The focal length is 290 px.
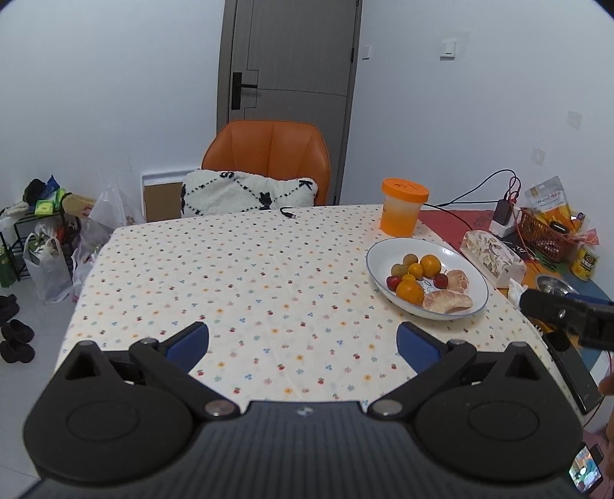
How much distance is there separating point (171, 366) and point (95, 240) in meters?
1.763

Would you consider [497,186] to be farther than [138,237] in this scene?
Yes

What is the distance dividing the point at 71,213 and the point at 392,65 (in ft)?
6.632

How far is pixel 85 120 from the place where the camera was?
1182 millimetres

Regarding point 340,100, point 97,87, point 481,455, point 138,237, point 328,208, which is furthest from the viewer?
point 340,100

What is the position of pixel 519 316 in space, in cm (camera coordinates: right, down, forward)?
(35.9, 10.0, 37.1)

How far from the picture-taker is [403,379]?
0.286 meters

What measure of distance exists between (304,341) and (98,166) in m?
1.769

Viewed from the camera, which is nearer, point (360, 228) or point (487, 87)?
point (360, 228)

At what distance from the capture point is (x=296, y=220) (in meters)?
0.606

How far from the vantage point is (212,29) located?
3.922 ft

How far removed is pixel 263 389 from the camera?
0.268 meters

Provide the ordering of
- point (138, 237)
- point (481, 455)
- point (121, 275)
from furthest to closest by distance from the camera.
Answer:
point (138, 237)
point (121, 275)
point (481, 455)

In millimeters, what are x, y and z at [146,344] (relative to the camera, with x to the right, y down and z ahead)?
(-57, 32, 89)

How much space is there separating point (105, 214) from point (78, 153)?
0.492 meters

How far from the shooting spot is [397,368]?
301 millimetres

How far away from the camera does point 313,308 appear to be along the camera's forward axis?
0.379m

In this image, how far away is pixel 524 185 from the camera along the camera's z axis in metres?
0.749

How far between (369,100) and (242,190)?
112.9 cm

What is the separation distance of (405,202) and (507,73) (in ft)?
2.580

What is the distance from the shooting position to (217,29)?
3.951ft

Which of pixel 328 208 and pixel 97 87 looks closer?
pixel 328 208

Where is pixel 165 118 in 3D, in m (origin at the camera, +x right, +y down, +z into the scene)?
(-0.816, -0.813, 1.400)
